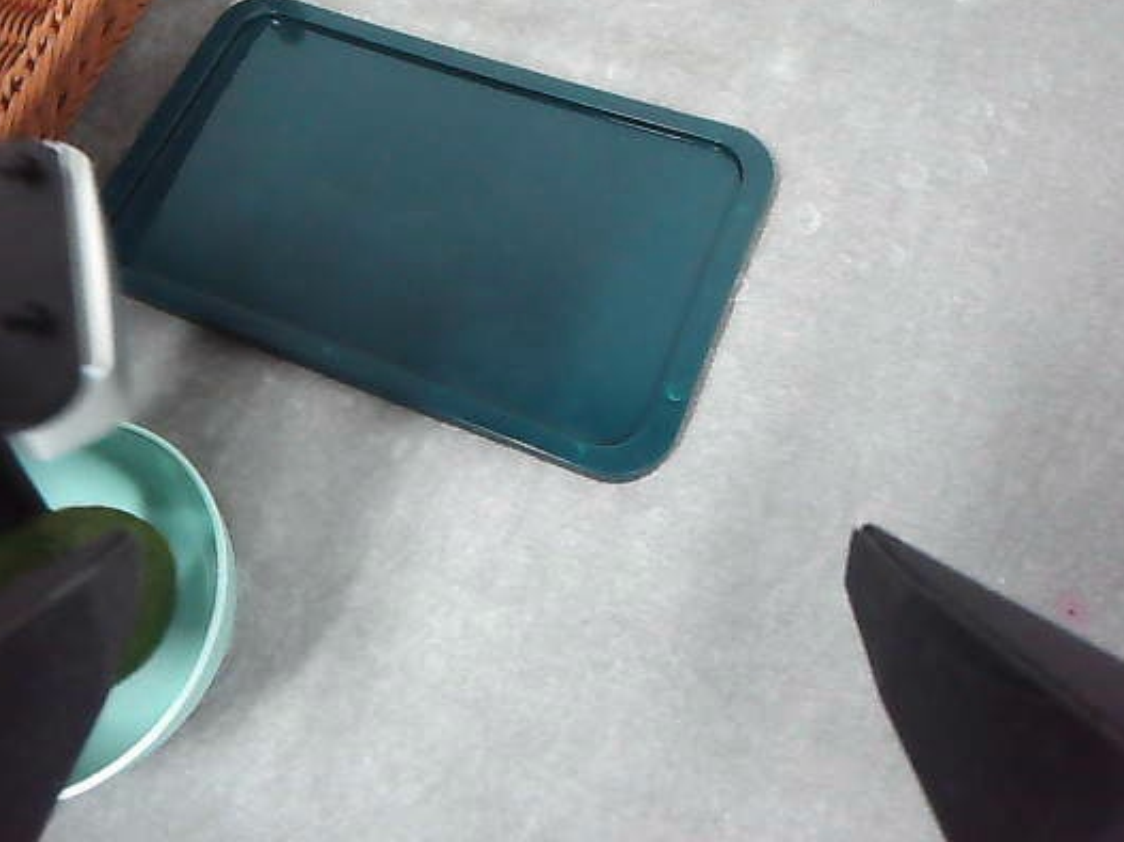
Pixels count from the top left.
Query: Estimate the physical length of the dark green tray from the picture.
[A] 0.275 meters
[B] 0.140 meters
[C] 0.540 meters
Result: A
Query: What distance separates the dark green tray from the camera?
[A] 0.759 meters
[B] 0.411 meters
[C] 0.121 meters
[D] 0.223 meters
Result: B
